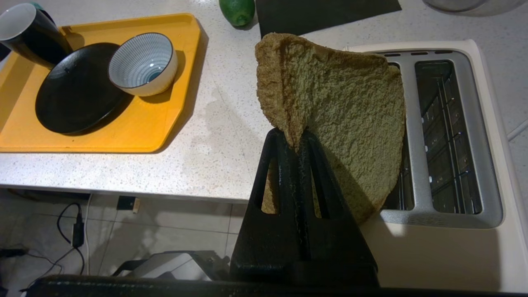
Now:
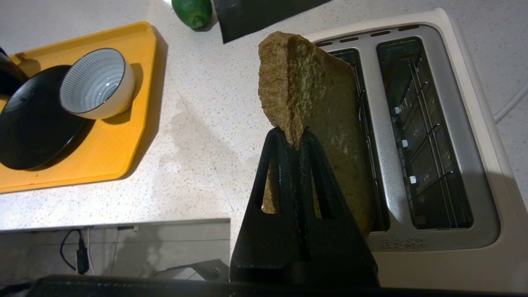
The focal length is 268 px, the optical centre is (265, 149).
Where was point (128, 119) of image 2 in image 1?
[166, 100]
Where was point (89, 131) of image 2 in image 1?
[127, 106]
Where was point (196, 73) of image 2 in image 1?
[233, 67]
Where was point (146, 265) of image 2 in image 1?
[141, 246]
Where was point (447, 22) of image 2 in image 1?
[477, 52]
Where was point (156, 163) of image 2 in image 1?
[188, 143]
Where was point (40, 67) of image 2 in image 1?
[84, 42]
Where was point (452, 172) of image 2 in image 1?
[467, 171]
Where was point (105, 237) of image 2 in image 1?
[104, 215]
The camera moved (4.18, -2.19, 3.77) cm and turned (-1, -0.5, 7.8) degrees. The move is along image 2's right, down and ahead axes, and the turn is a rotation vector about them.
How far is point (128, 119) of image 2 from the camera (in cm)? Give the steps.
In image 1: (166, 100)
Lens distortion: small
Without the rotation = (166, 100) rotated by (1, 0.5, -7.8) degrees = (162, 109)
Parallax in x = 162 − 128 = 34 px
Pixels from centre = 162 − 265 = -103 px
Depth = (focal length × move right − pixels from centre × move ahead) ÷ parallax = (268 × 4.18 − (-103) × 3.77) ÷ 34 = (1120.24 − (-388.31)) ÷ 34 = 1508.55 ÷ 34 = 44.4 cm
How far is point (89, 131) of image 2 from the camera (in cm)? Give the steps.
In image 1: (127, 106)
Lens distortion: small
Without the rotation = (127, 106) rotated by (1, 0.5, -7.8) degrees = (125, 120)
Parallax in x = 125 − 89 = 36 px
Pixels from centre = 125 − 265 = -140 px
Depth = (focal length × move right − pixels from centre × move ahead) ÷ parallax = (268 × 4.18 − (-140) × 3.77) ÷ 36 = (1120.24 − (-527.8)) ÷ 36 = 1648.04 ÷ 36 = 45.8 cm
